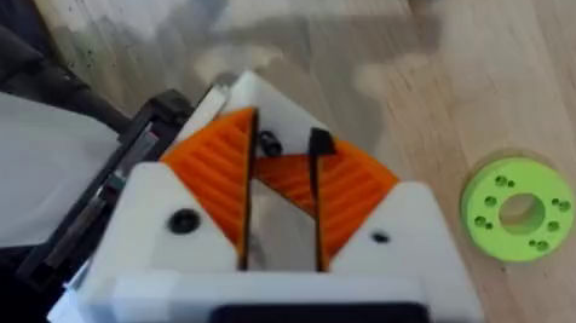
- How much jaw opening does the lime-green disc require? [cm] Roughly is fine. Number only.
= 9
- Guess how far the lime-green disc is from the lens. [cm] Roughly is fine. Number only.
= 38
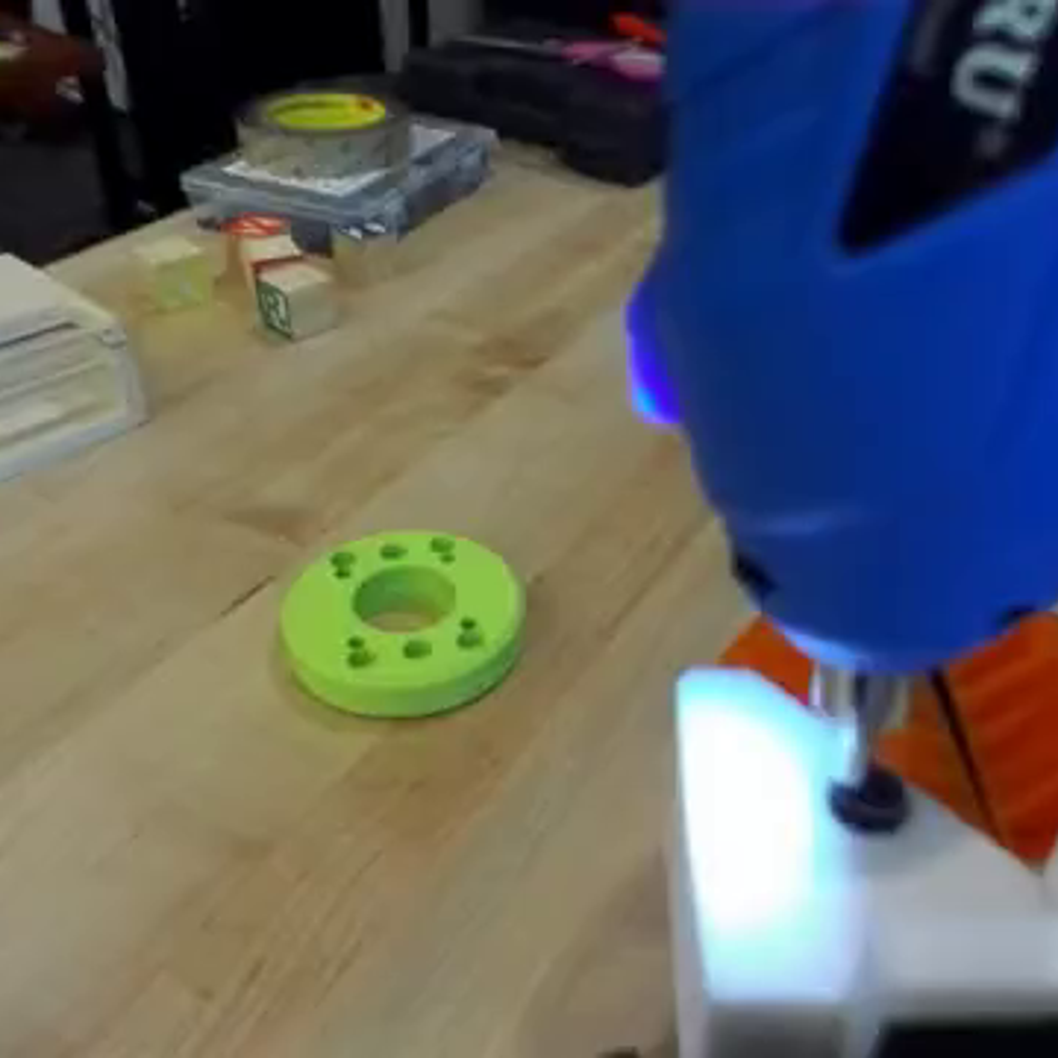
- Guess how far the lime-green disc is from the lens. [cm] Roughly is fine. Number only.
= 42
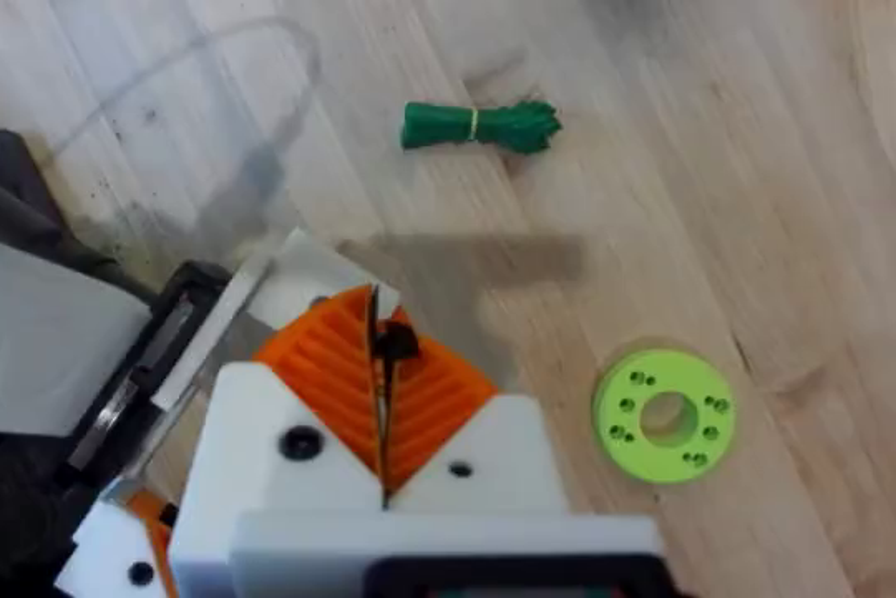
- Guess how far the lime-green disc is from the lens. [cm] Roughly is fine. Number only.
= 40
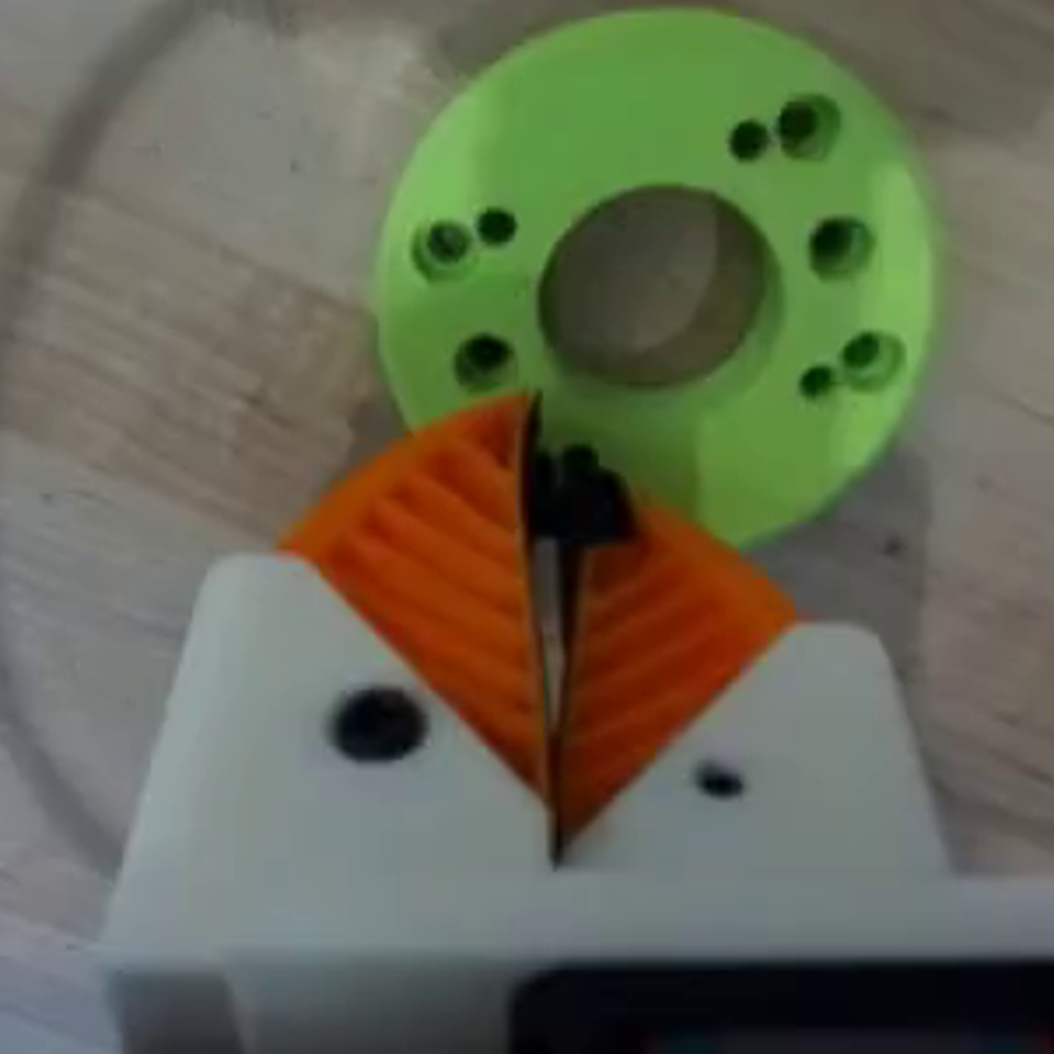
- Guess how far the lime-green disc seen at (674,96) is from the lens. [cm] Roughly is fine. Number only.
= 20
